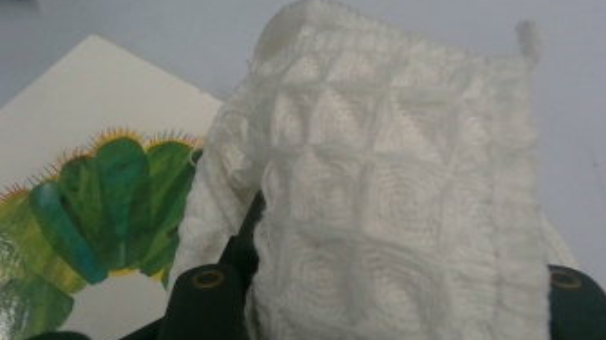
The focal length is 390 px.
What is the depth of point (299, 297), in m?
0.067
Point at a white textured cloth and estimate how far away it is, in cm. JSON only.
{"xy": [375, 123], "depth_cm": 7.3}
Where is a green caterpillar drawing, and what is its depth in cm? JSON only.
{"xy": [82, 226], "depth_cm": 11.2}
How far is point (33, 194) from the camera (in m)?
0.116
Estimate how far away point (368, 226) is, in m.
0.066
